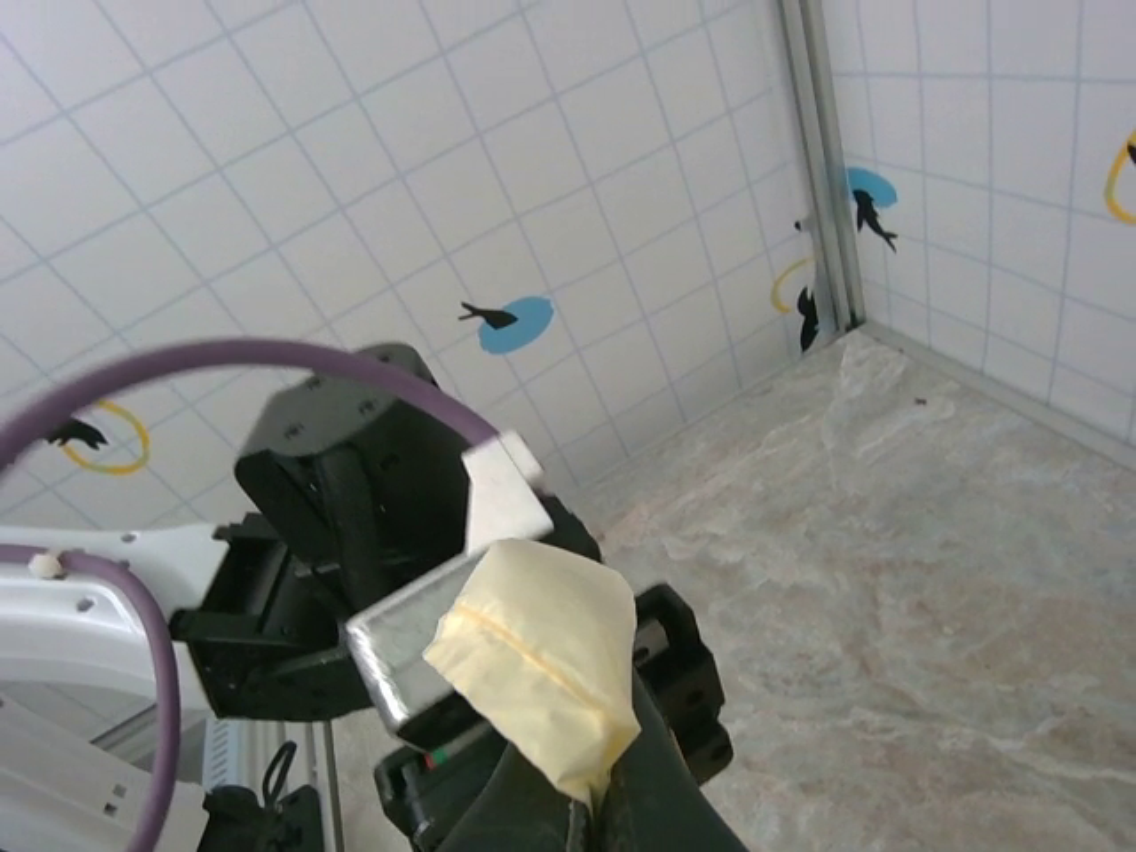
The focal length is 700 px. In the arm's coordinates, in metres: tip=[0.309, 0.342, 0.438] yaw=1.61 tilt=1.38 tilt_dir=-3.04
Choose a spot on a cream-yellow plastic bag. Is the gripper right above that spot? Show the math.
Cream-yellow plastic bag: at (535, 639)
Spot straight below the gripper: (589, 680)
Offset right in the picture: about 0.002 m
Offset up in the picture: about -0.009 m (measured in the arm's xy plane; from this camera angle, the point appears above the landing spot)
Picture right, in the arm's axes = (cos(yaw), sin(yaw)) = (cos(1.61), sin(1.61)) = (-0.039, 0.999)
Picture up, in the arm's axes = (-sin(yaw), cos(yaw)) = (-0.999, -0.039)
Move = offset right * picture right + offset up * picture up = 0.002 * (-0.039, 0.999) + (-0.009) * (-0.999, -0.039) = (0.009, 0.002) m
Goal = tip + move = (0.309, 0.342) + (0.009, 0.002) = (0.318, 0.344) m
Length of the move = sqrt(0.009^2 + 0.002^2) = 0.009 m
Lined up (within 0.02 m)? 0.009 < 0.02, so yes
